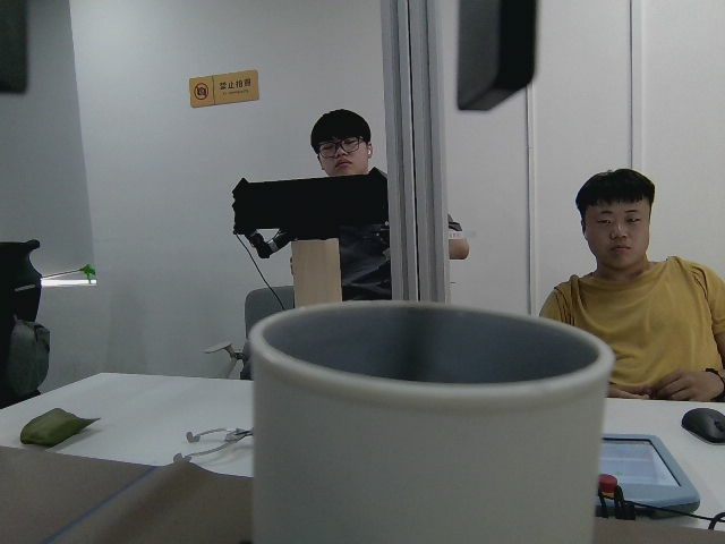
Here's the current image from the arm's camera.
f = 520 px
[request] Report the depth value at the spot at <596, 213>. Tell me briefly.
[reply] Around 1.50 m.
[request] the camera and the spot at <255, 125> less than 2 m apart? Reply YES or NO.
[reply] NO
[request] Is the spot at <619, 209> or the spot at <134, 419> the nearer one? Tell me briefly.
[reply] The spot at <134, 419>, it seems.
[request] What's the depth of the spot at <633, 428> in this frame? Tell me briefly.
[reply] About 1.03 m.
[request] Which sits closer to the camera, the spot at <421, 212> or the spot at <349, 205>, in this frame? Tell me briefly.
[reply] The spot at <421, 212> sits closer.
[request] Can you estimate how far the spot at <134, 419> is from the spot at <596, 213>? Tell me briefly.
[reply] My estimate is 1.33 m.
